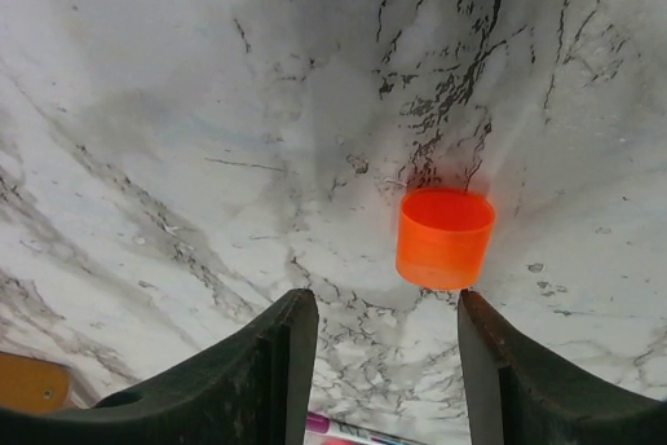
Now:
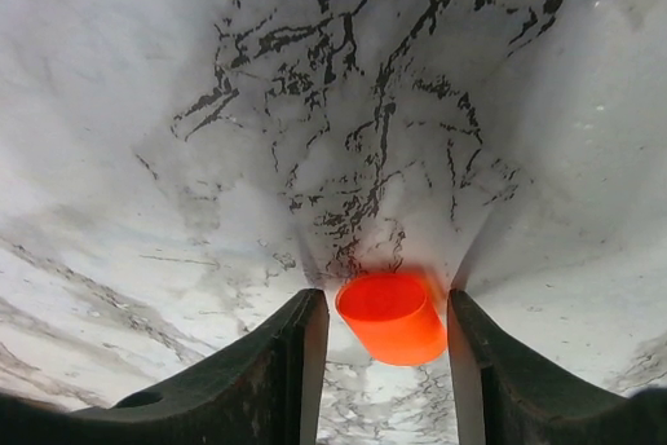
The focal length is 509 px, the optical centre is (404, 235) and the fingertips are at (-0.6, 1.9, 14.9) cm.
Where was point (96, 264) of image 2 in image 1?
[156, 171]
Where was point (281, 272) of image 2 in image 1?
[349, 180]
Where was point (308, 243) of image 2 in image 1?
[387, 140]
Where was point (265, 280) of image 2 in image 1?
[331, 191]
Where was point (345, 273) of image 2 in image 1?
[417, 181]
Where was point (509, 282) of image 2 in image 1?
[585, 194]
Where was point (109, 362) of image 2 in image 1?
[139, 308]
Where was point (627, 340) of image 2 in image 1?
out of view
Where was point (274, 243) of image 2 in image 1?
[352, 141]
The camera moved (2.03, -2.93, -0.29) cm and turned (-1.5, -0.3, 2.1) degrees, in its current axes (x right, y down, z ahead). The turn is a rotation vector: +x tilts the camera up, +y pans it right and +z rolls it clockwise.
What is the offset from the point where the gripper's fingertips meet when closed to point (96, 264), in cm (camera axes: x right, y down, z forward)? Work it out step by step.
Same point in image 1: (156, 171)
Lens distortion: small
Corrected for the turn = (156, 171) rotated by (1.5, 0.3, -2.1) degrees = (156, 167)
Disparity in y = 167 - 264 = -97 px
Pixels from centre = 167 - 235 = -68 px
Depth = (focal length × move down - pixels from centre × move ahead) / disparity = (509 × (-2.93) - (-68) × (-0.29)) / (-97) = (-1491.37 - 19.72) / (-97) = -1511.09 / (-97) = 15.6 cm
Right of the camera ≈ -9.6 cm
Down from the camera ≈ 0.9 cm
Offset = (right, down, depth) - fingertips = (-9.6, 0.9, 15.6) - (-0.6, 1.9, 14.9) = (-9.0, -1.0, 0.7) cm
Between the fingers? no
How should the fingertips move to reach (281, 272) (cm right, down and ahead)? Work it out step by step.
Same point in image 1: (349, 180)
Lens distortion: small
Corrected for the turn = (349, 180) rotated by (1.5, 0.3, -2.1) degrees = (349, 169)
Disparity in y = 169 - 272 = -103 px
Pixels from centre = 169 - 235 = -66 px
Depth = (focal length × move down - pixels from centre × move ahead) / disparity = (509 × (-2.93) - (-66) × (-0.29)) / (-103) = (-1491.37 - 19.14) / (-103) = -1510.51 / (-103) = 14.7 cm
Right of the camera = (x - centre x) × depth / focal length = (281 - 404) × 14.7 / 509 = -3.6 cm
Down from the camera = (y - centre y) × depth / focal length = (272 - 235) × 14.7 / 509 = 1.1 cm
Offset = (right, down, depth) - fingertips = (-3.6, 1.1, 14.7) - (-0.6, 1.9, 14.9) = (-3.0, -0.8, -0.2) cm
Between the fingers? maybe
